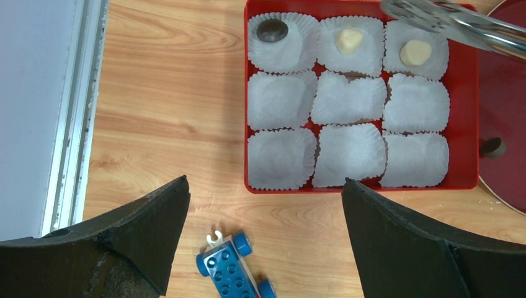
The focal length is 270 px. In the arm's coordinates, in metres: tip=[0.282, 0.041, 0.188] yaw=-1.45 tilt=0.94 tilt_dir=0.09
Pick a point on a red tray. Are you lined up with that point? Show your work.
Red tray: pixel (469, 124)
Where the gripper would land if lowered vertically: (258, 172)
Gap right in the picture ≈ 0.232 m
Gap up in the picture ≈ 0.056 m
Picture right, in the arm's axes = (cos(yaw), sin(yaw)) = (cos(-1.45), sin(-1.45)) = (0.121, -0.993)
Picture up, in the arm's axes = (-sin(yaw), cos(yaw)) = (0.993, 0.121)
Move = gap right × picture right + gap up × picture up = 0.232 × (0.121, -0.993) + 0.056 × (0.993, 0.121) = (0.084, -0.224) m
New position = tip + move = (0.282, 0.041) + (0.084, -0.224) = (0.366, -0.183) m
Distance to move = √(0.084² + (-0.224)²) = 0.239 m
Lined up (within 0.02 m)? 0.239 ≥ 0.02, so no
